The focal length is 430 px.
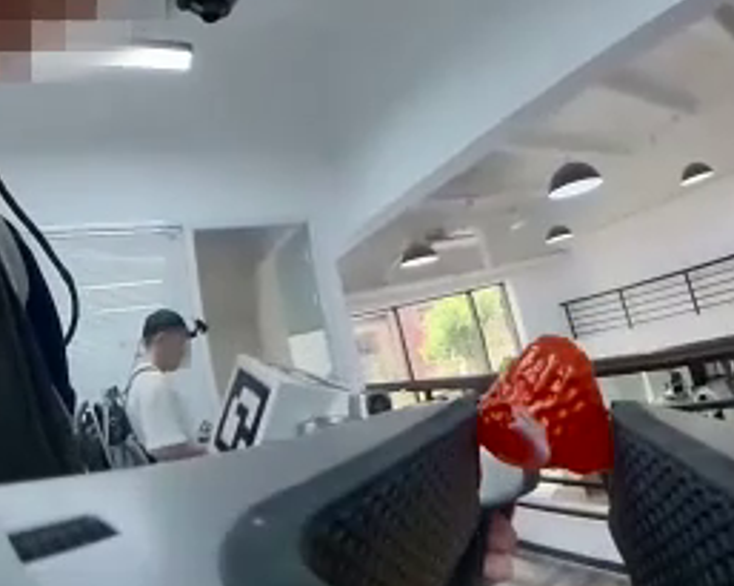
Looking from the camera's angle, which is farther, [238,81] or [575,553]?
[238,81]

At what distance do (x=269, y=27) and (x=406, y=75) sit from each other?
3.906ft

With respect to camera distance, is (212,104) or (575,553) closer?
(575,553)

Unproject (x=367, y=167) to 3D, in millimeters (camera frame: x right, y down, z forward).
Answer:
(-28, -856, 2990)

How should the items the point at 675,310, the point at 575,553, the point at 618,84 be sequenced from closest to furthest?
the point at 575,553
the point at 618,84
the point at 675,310

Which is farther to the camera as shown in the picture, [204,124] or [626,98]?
[626,98]

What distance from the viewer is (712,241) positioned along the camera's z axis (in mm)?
5022

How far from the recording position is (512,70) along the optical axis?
5.468 feet

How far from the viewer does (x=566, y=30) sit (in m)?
1.360

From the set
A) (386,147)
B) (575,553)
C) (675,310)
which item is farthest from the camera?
(675,310)

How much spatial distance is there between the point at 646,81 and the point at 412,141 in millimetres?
3811

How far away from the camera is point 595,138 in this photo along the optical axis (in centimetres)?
528.1

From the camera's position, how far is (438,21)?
211.2 cm

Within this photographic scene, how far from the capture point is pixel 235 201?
323.5 cm

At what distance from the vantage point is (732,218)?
4663mm

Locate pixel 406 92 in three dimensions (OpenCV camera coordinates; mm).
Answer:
(183, -1188, 2450)

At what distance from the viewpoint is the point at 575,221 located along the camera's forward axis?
7031 millimetres

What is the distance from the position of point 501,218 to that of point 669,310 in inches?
127.56

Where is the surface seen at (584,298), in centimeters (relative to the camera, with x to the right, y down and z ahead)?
(395.9, 22.9, 740.7)

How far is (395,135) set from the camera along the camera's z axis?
262.1 cm

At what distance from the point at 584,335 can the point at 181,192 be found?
711.9 centimetres

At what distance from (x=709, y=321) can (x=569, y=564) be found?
18.119 ft

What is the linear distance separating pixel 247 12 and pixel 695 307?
6.909 m
